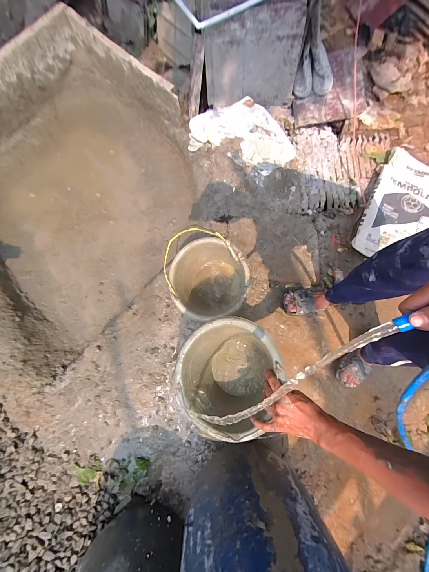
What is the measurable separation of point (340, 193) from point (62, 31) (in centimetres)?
165.2

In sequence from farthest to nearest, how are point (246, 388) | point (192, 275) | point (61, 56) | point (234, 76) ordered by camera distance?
point (61, 56), point (234, 76), point (192, 275), point (246, 388)

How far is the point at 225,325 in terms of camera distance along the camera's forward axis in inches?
22.03

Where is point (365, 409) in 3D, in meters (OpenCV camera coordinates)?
(0.662, 0.543, 1.034)

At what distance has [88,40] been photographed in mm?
1231

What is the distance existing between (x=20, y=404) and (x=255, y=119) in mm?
1614

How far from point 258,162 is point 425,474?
1.152 metres

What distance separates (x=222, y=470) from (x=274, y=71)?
1551mm

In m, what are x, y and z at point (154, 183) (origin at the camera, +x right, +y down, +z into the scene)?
(-0.346, -0.587, 1.355)

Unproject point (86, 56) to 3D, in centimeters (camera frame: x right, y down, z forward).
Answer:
(-72.4, -130.0, 133.7)

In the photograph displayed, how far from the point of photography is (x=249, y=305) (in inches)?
38.64

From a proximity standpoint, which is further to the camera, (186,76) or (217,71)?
(186,76)

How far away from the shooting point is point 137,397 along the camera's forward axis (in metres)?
0.941

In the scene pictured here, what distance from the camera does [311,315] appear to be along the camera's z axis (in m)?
1.010

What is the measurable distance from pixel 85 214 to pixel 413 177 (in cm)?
175.1

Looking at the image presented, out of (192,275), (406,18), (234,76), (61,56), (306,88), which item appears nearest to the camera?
(192,275)

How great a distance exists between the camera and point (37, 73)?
4.220 feet

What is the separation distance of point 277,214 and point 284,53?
2.216ft

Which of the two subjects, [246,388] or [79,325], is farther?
[79,325]

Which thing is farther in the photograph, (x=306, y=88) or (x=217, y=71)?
(x=306, y=88)

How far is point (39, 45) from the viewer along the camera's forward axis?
120.7 centimetres

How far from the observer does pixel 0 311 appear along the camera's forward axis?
1.086 m

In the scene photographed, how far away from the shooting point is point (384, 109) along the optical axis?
1.552 metres
